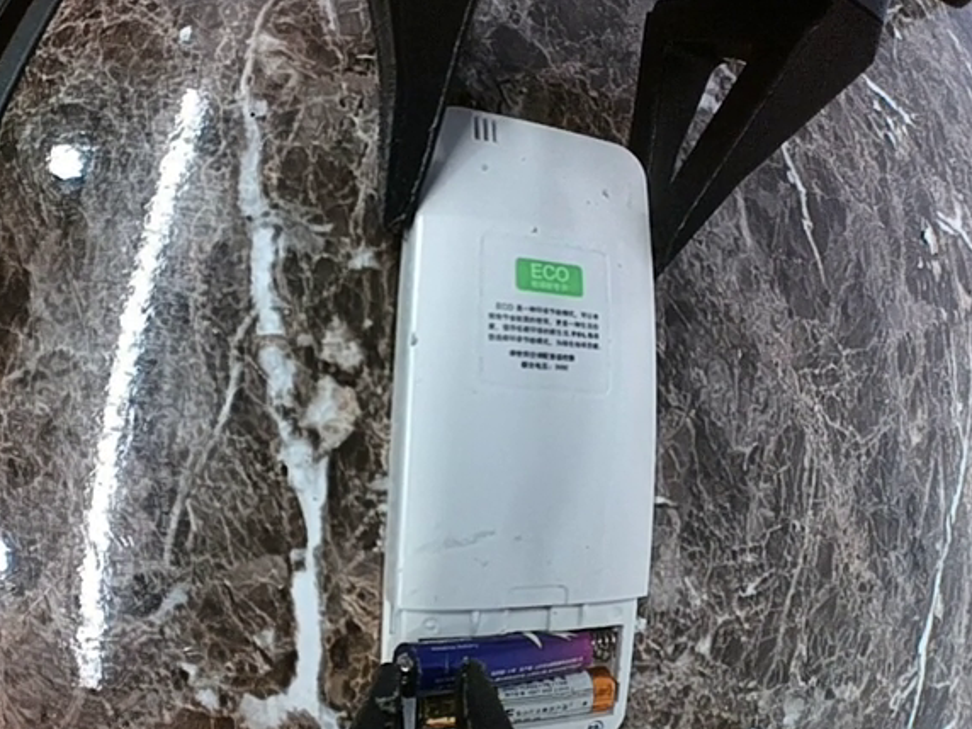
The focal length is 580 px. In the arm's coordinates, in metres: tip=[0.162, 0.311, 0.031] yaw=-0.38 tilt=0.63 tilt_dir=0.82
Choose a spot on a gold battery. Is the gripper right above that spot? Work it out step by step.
Gold battery: pixel (536, 694)
Going straight down, the gripper lands at: (423, 676)
Error right in the picture ≈ 0.024 m
Error up in the picture ≈ -0.008 m
Picture right, in the arm's axes = (cos(yaw), sin(yaw)) = (cos(-0.38), sin(-0.38)) = (0.929, -0.371)
Picture up, in the arm's axes = (-sin(yaw), cos(yaw)) = (0.371, 0.929)
Move = error right × picture right + error up × picture up = 0.024 × (0.929, -0.371) + (-0.008) × (0.371, 0.929) = (0.019, -0.016) m
Goal = tip + move = (0.162, 0.311) + (0.019, -0.016) = (0.181, 0.295) m
Length of the move = √(0.019² + (-0.016)²) = 0.025 m
Lined up (within 0.02 m)? 0.025 ≥ 0.02, so no
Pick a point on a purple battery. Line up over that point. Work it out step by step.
Purple battery: pixel (522, 653)
Going straight down, the gripper lands at: (423, 676)
Error right in the picture ≈ 0.019 m
Error up in the picture ≈ 0.002 m
Picture right, in the arm's axes = (cos(yaw), sin(yaw)) = (cos(-0.38), sin(-0.38)) = (0.929, -0.371)
Picture up, in the arm's axes = (-sin(yaw), cos(yaw)) = (0.371, 0.929)
Move = error right × picture right + error up × picture up = 0.019 × (0.929, -0.371) + 0.002 × (0.371, 0.929) = (0.018, -0.005) m
Goal = tip + move = (0.162, 0.311) + (0.018, -0.005) = (0.180, 0.306) m
Length of the move = √(0.018² + (-0.005)²) = 0.019 m
Already lined up (within 0.02 m)? 0.019 < 0.02, so yes
